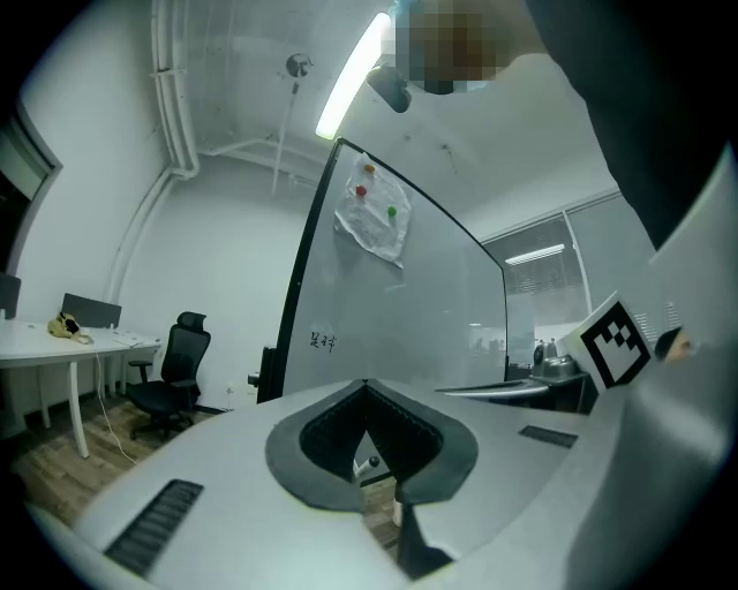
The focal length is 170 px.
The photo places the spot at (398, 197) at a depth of 0.48 m.
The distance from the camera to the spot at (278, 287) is 2.08 m.
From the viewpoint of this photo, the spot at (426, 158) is 2.18 m away.
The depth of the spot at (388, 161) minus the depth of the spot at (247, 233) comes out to 0.40 m.
